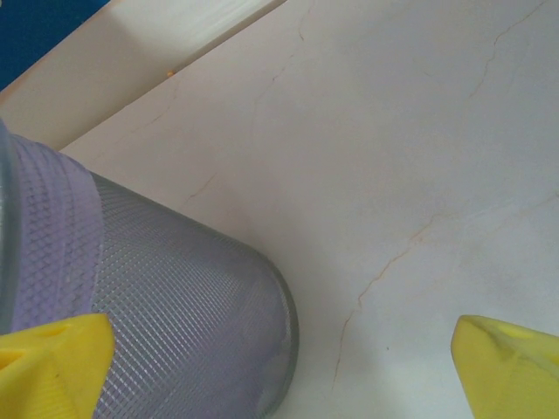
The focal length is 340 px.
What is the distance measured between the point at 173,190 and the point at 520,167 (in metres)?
0.403

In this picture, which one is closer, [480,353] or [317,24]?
[480,353]

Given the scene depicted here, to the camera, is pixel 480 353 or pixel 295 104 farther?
pixel 295 104

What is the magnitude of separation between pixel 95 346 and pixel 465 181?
1.043ft

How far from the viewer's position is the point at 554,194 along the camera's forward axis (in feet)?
0.910

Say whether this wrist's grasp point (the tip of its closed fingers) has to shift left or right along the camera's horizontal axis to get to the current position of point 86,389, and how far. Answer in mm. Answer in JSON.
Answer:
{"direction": "left", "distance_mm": 48}

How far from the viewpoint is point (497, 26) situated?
0.337 m

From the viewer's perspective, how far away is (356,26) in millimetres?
414

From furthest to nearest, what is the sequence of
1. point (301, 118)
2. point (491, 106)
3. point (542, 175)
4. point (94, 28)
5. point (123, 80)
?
1. point (123, 80)
2. point (94, 28)
3. point (301, 118)
4. point (491, 106)
5. point (542, 175)

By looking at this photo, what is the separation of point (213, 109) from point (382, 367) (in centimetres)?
38.6

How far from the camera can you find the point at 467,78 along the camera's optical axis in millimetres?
336

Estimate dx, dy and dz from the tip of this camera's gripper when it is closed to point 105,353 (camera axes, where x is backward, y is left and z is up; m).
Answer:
(0.002, 0.048, -0.005)

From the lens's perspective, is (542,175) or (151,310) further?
(542,175)

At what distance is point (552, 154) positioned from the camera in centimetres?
28.5

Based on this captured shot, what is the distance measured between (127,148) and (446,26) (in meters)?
0.479

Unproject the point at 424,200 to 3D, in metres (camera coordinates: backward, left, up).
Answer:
(-0.323, -0.139, 0.009)

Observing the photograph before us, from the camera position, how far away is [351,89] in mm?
393

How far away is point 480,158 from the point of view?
310 mm

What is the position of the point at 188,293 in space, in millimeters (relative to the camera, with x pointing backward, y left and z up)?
(-208, 54, -51)

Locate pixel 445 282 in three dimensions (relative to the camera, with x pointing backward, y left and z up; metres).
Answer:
(-0.296, -0.145, -0.063)

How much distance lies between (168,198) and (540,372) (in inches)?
18.39

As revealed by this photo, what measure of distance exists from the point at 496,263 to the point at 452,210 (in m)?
0.056

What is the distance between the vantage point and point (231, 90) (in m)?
0.484

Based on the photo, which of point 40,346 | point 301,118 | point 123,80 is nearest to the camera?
point 40,346

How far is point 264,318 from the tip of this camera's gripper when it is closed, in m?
0.199

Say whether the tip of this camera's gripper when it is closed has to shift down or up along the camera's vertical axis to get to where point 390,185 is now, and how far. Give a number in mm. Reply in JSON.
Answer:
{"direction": "up", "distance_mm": 58}

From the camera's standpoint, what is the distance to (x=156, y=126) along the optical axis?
1.772ft
